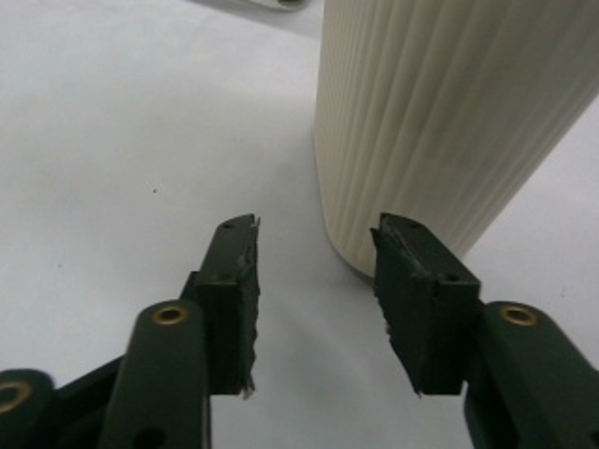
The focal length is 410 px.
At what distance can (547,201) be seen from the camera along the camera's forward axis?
17.3cm

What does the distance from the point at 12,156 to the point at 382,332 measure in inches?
6.86

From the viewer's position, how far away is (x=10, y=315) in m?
0.138

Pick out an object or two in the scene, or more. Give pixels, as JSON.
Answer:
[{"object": "cream bottle", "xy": [455, 120]}]

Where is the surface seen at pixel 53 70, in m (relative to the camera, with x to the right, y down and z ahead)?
(-0.129, -0.081, 0.206)

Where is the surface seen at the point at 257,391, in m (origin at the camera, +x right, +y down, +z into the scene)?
(-0.014, 0.054, 0.130)

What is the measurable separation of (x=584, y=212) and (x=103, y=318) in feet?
0.629

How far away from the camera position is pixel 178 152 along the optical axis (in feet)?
0.590

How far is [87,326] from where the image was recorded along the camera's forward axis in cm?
13.8

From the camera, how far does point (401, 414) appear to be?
0.420 ft

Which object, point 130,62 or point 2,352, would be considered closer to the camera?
point 2,352

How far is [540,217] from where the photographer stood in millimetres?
168

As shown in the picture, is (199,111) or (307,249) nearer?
(307,249)

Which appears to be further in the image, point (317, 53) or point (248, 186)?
point (317, 53)

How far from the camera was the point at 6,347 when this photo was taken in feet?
0.435

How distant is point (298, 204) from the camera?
168 mm

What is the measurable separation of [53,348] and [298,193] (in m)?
0.106

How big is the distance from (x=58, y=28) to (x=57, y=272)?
0.520ft
